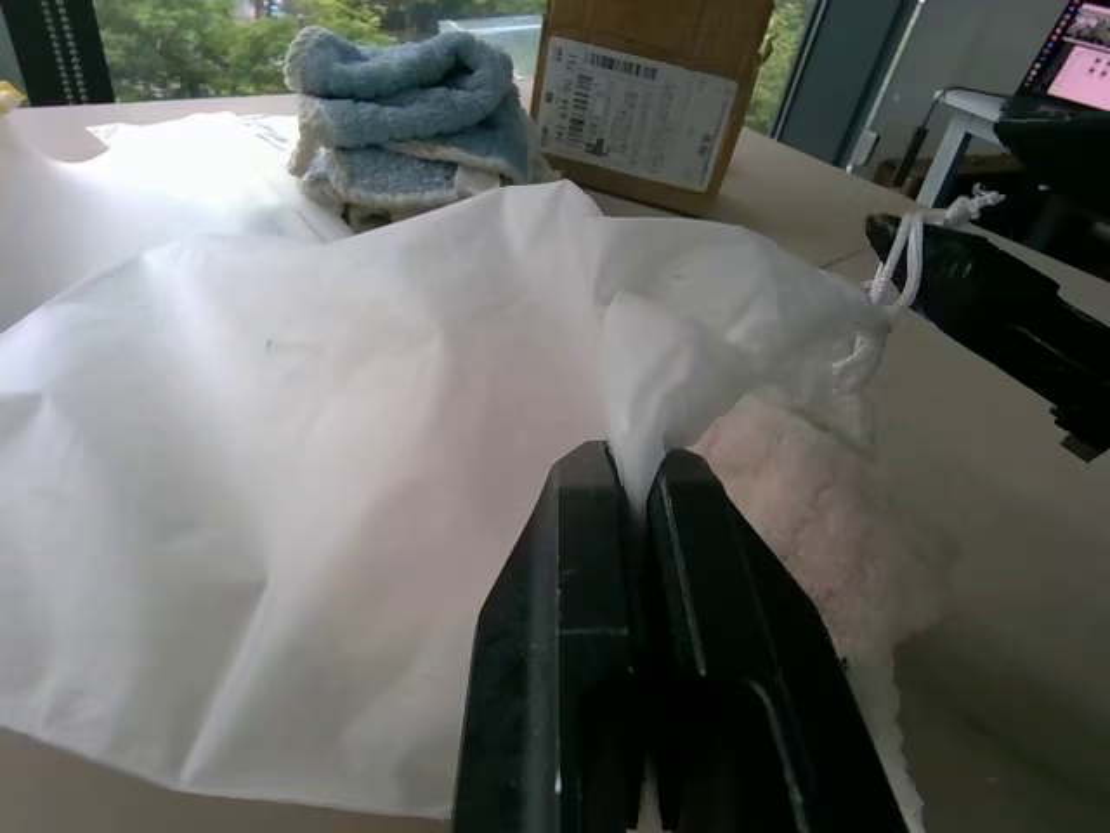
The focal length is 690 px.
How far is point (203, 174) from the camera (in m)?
0.369
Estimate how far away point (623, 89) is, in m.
0.438
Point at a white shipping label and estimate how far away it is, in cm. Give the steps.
Location: (618, 111)
Edge pixels: (543, 92), (721, 137)
Apparent size = sqrt((721 - 543)^2 + (137 - 92)^2) = 184 px
Actual size: about 12.1 cm
Distance = focal length * actual size / apparent size = 690 * 12.1 / 184 = 45.4 cm
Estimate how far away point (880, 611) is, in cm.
15.6
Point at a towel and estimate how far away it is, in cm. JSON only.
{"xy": [410, 125], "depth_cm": 34.3}
